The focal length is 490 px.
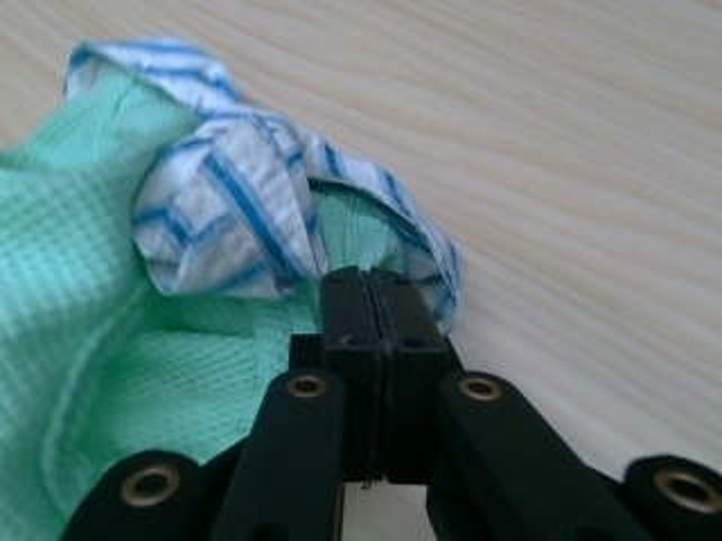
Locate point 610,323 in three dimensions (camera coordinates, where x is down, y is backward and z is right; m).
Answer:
(0.015, -0.141, 0.068)

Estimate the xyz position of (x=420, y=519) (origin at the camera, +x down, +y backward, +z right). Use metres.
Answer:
(0.058, -0.115, 0.014)

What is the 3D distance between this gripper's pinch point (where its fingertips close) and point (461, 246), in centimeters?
5.2

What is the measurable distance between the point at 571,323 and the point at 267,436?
0.350 ft

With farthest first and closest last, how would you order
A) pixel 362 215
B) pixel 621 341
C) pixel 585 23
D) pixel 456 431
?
1. pixel 585 23
2. pixel 621 341
3. pixel 362 215
4. pixel 456 431

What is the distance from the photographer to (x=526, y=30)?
200 millimetres

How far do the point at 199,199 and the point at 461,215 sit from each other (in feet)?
0.285

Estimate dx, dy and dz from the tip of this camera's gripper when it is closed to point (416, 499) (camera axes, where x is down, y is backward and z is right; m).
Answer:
(0.046, -0.004, 0.015)

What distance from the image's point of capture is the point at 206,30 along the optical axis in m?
0.192

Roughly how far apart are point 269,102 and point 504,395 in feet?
0.461

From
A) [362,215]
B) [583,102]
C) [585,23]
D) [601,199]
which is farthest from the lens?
[585,23]

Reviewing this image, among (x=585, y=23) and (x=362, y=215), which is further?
(x=585, y=23)

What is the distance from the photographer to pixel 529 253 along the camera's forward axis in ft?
0.494

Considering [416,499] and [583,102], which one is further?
[583,102]

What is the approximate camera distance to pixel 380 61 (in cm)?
18.7

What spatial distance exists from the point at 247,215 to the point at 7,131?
128mm

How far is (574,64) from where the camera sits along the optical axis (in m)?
0.191

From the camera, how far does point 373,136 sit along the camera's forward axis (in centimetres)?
16.9

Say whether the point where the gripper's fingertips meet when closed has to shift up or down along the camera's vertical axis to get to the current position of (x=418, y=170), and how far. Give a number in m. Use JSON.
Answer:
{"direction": "up", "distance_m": 0.042}

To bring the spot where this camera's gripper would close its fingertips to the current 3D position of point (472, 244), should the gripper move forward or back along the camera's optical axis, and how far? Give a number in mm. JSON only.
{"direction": "forward", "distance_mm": 38}

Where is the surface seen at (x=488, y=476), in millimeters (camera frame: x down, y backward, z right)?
(24, -58, 14)

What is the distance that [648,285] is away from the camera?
148 mm

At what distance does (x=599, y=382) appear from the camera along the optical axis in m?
0.133

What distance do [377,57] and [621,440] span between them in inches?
5.91

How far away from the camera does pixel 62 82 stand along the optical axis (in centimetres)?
17.5

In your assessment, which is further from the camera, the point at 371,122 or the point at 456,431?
the point at 371,122

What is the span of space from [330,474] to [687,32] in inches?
8.97
